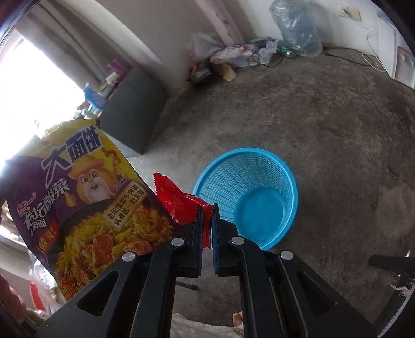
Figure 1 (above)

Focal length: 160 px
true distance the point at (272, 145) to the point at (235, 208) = 279mm
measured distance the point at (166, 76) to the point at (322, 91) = 1031mm
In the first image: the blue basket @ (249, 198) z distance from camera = 504mm
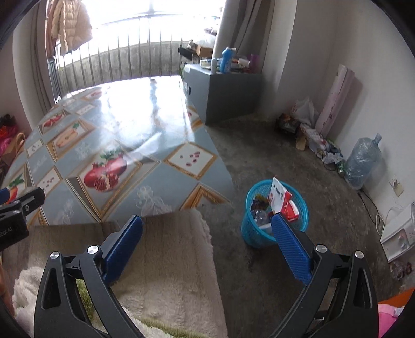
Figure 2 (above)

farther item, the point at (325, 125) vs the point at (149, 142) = The point at (325, 125)
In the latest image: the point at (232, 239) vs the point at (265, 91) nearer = The point at (232, 239)
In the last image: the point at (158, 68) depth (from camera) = 1907mm
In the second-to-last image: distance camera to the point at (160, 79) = 1082mm
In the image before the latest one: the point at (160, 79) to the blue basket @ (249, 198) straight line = 1119mm
